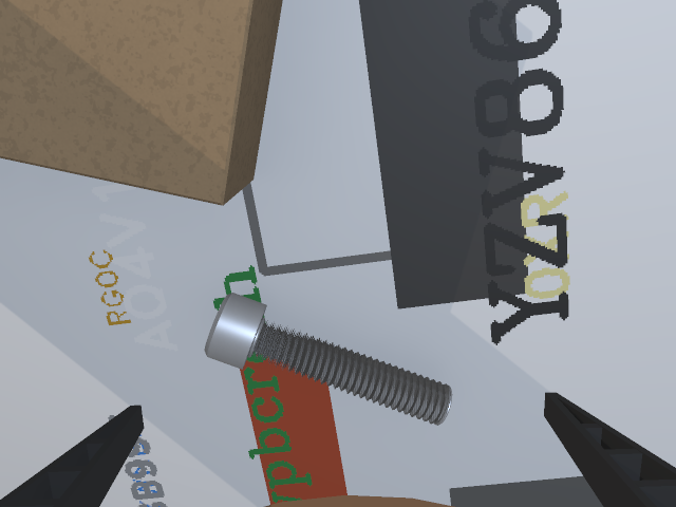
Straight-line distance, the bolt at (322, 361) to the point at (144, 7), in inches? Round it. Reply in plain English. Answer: The bolt at (322, 361) and the point at (144, 7) sit about 5 inches from each other.
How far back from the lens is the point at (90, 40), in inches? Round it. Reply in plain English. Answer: Seen from the camera, the point at (90, 40) lies at a depth of 5 inches.
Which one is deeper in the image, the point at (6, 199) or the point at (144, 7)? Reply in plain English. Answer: In terms of distance to the camera, between the point at (144, 7) and the point at (6, 199) the larger belongs to the point at (6, 199).
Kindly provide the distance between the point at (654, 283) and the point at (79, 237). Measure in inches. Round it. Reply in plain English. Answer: From the point at (654, 283) to the point at (79, 237) it is 8 inches.
